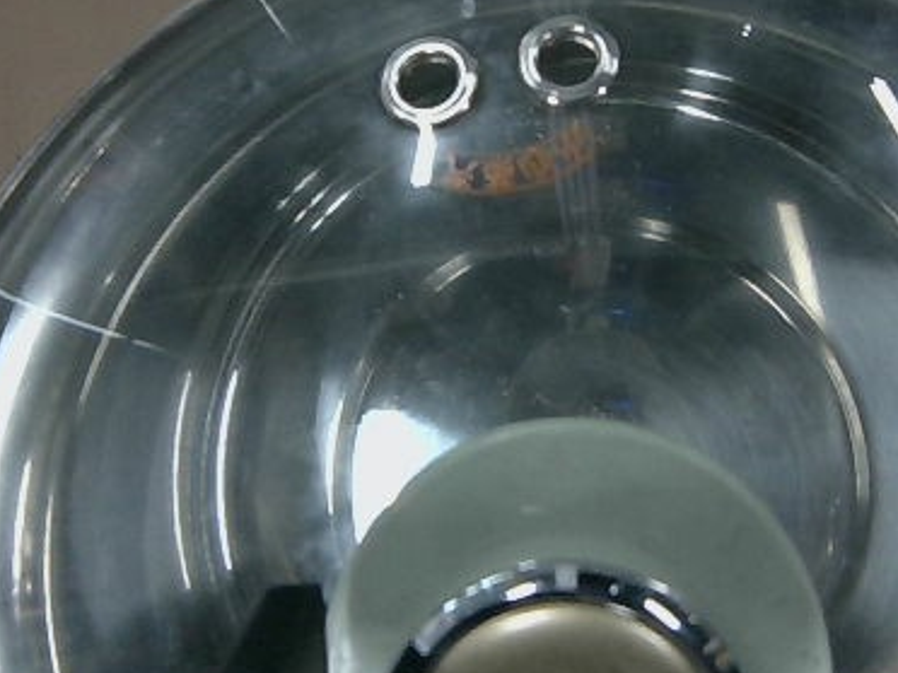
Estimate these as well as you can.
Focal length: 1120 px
Operator: Tell me whether the lid at (558, 92) is left or right of the end effector.
Robot: From what I can see, left.
Operator: How far ahead, along the approach direction, is the lid at (558, 92) from the gripper fingers? No need to be exact.
Robot: About 2 inches.
